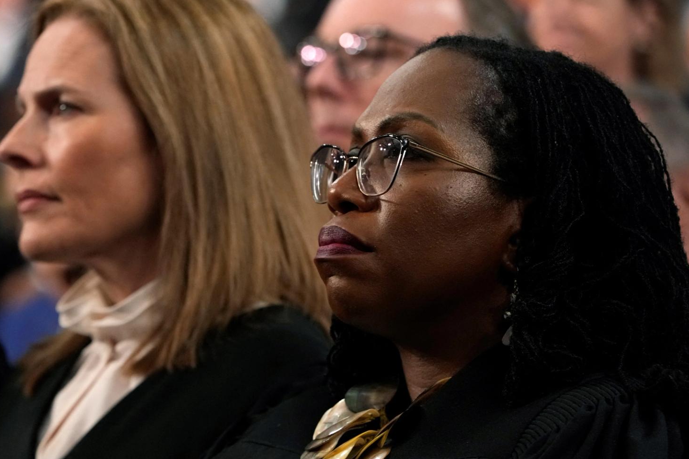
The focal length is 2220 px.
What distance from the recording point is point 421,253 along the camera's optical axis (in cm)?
299

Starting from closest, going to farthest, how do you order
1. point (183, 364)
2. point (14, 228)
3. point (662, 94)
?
point (183, 364)
point (662, 94)
point (14, 228)

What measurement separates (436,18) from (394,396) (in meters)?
3.04

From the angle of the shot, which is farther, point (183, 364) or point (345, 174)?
point (183, 364)

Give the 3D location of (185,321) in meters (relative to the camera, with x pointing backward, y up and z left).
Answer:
(-4.42, -0.18, 0.32)

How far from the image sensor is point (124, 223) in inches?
179

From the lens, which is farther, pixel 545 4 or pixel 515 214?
pixel 545 4

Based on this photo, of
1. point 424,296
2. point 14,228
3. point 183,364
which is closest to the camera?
point 424,296

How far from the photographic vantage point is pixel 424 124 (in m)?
3.05

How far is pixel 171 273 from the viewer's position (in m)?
4.52

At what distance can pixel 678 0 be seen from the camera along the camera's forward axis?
5.86 m

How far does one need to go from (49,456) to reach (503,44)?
1.63 metres

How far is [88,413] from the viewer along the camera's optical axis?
4.52m

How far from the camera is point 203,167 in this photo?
179 inches

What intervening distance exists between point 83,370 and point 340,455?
1822 millimetres

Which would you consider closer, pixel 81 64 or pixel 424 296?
pixel 424 296

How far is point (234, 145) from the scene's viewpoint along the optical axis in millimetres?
4617

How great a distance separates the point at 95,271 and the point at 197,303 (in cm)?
49

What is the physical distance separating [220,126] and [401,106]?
1520 mm

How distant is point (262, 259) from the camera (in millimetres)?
4570

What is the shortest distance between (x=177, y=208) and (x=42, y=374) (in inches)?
27.0

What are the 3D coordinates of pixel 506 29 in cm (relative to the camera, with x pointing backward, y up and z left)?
(-619, 56, -45)

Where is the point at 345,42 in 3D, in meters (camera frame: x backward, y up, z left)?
(-6.26, 0.53, 0.00)
